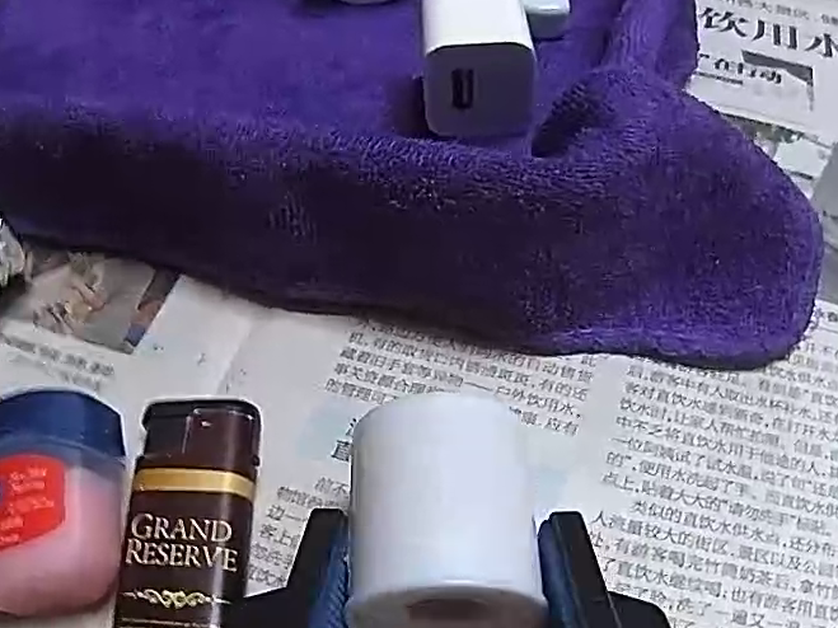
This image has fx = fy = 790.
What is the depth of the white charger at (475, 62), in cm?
17.5
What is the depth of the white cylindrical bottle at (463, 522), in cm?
11.0
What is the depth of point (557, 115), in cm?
14.6
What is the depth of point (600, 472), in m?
0.137
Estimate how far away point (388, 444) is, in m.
0.112
